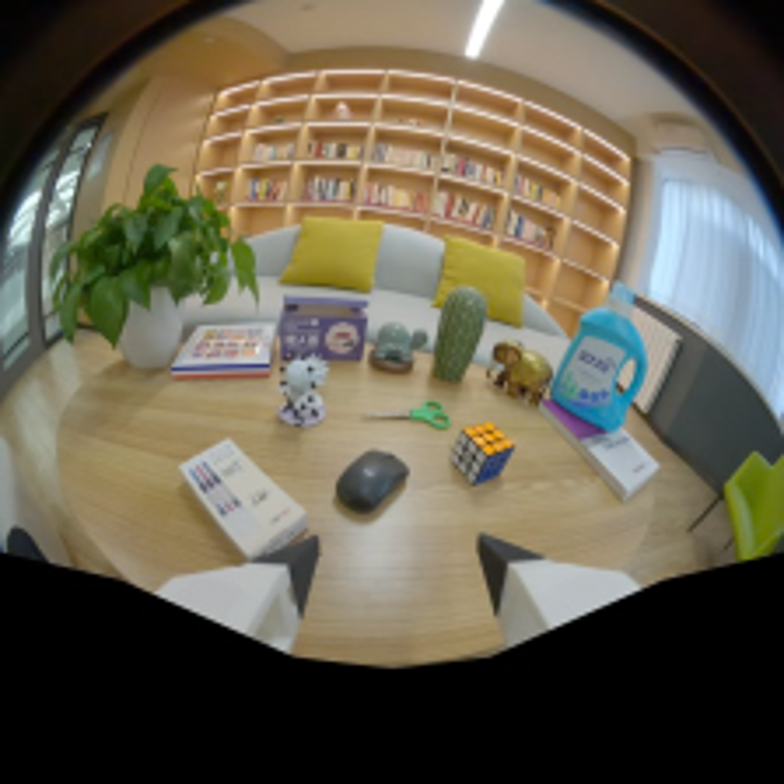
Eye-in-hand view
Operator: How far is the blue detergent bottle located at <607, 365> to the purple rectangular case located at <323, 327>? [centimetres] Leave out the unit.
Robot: 52.0
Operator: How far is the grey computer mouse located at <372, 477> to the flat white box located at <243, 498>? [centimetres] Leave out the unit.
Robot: 13.5
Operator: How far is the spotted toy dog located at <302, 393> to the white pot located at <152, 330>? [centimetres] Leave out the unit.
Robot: 32.2
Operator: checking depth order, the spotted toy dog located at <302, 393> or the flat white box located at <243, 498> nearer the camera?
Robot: flat white box
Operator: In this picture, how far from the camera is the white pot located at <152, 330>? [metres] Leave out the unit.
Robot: 0.397
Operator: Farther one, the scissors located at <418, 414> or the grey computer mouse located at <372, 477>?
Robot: scissors
